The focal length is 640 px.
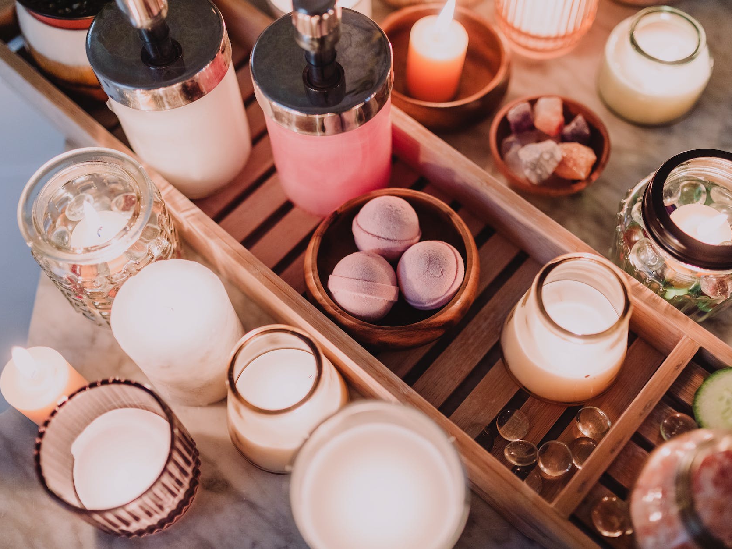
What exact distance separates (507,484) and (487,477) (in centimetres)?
2

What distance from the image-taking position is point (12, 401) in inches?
20.0

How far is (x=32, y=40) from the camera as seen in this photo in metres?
0.61

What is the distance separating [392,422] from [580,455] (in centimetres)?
18

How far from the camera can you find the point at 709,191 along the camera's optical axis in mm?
556

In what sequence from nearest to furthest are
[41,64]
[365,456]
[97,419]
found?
[365,456]
[97,419]
[41,64]

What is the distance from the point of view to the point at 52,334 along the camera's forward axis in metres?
0.60

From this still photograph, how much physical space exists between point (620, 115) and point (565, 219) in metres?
0.14

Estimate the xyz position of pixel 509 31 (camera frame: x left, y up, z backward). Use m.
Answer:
(-0.15, 0.26, -0.67)

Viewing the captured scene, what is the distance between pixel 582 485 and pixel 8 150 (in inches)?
27.2

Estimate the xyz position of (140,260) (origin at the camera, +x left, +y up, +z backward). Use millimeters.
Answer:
(192, 12, -540)

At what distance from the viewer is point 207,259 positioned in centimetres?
61

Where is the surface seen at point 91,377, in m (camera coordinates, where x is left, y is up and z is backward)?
(0.25, -0.09, -0.58)

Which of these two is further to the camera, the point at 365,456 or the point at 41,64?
the point at 41,64

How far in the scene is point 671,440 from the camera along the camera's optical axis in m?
0.38

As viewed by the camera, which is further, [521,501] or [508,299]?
[508,299]

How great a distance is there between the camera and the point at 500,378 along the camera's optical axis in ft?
1.75

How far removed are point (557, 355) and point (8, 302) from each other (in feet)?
1.75

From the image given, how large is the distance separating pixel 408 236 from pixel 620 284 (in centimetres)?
17

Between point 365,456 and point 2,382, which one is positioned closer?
point 365,456

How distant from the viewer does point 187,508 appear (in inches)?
20.1

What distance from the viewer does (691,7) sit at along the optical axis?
71cm

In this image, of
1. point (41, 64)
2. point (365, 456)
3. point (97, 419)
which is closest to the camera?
point (365, 456)
